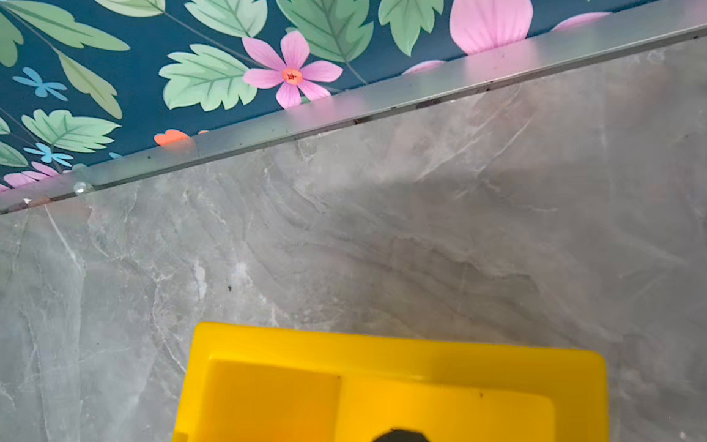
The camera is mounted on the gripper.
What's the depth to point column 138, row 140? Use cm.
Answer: Roughly 34.9cm from the viewpoint.
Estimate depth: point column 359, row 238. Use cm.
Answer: Close to 21.9cm.
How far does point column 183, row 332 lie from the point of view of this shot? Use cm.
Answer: Approximately 25.8cm.
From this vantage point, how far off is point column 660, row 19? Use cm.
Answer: Looks like 18.5cm.
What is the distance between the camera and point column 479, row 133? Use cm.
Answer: Somewhere near 20.8cm.
